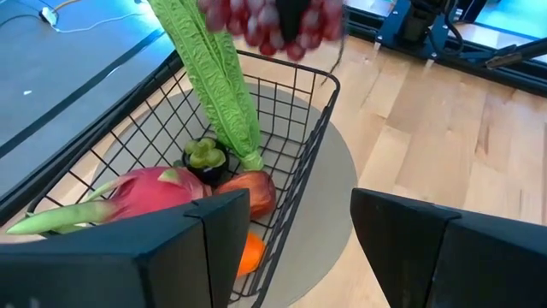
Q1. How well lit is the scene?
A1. The scene is brightly lit, with the floor and objects easy to see.

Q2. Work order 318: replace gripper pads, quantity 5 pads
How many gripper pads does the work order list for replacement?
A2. The work order lists 5 pads.

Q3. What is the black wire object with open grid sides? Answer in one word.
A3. Basket

Q4. How far off is the point at x=113, y=190 from the pink dragon fruit at x=146, y=192? Round it.
A4. 3 cm

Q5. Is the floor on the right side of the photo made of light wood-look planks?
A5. Yes, it is.

